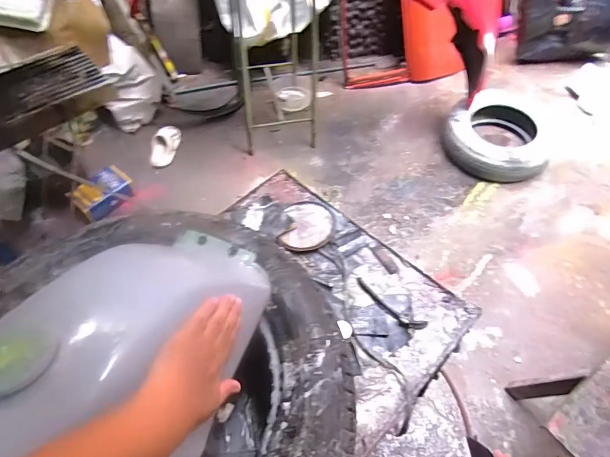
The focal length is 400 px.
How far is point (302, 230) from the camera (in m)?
0.977
